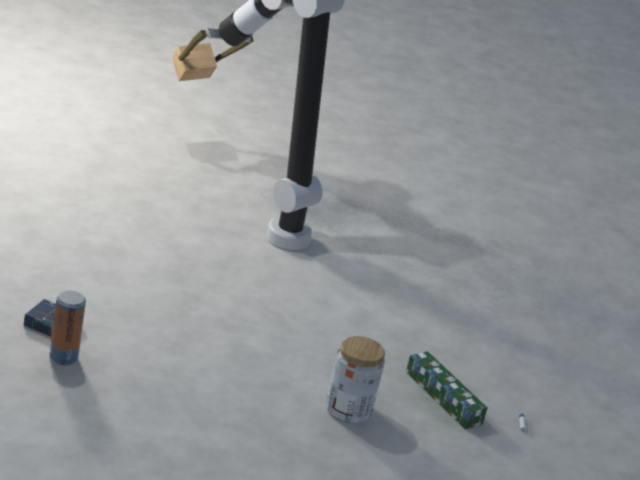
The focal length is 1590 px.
the block at pixel (195,63) distance from viewpoint:
3.51 m
farther from lens, the can at pixel (67,327) or the surface at (36,230):
the surface at (36,230)
measured depth of the surface at (571,85):
4.51 m
the box at pixel (446,390) depth (from camera):
2.99 m
